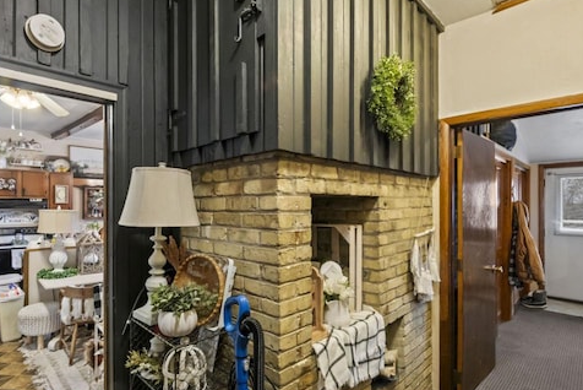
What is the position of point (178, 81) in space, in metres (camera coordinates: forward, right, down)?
(1.80, -0.62, -0.61)

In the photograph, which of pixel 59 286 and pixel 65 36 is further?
pixel 59 286

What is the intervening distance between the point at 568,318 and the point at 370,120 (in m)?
4.68

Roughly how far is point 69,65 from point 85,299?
2.54m

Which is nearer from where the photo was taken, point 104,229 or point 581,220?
point 104,229

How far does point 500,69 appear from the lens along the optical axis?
8.16 ft

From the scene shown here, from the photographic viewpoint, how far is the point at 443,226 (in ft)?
8.63

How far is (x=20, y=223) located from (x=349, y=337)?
5716mm

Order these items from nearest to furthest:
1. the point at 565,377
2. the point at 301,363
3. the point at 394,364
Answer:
1. the point at 301,363
2. the point at 394,364
3. the point at 565,377

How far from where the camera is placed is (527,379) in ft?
9.90

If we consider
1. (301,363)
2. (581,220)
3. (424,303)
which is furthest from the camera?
(581,220)

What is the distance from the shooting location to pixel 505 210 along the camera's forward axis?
4.60 metres

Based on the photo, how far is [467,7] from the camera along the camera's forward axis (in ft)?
8.21

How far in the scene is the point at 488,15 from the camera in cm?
254

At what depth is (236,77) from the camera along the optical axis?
4.80 feet

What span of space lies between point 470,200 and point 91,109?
13.7ft

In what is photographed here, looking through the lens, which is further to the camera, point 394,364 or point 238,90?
point 394,364

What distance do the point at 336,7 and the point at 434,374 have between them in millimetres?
2614

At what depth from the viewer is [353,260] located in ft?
6.91

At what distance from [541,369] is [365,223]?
2.53 m

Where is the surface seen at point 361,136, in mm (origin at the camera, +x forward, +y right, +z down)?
(1798, 348, -291)

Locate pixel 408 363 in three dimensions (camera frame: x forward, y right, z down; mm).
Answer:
(2307, 773, 1139)

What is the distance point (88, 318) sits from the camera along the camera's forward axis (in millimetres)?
3132
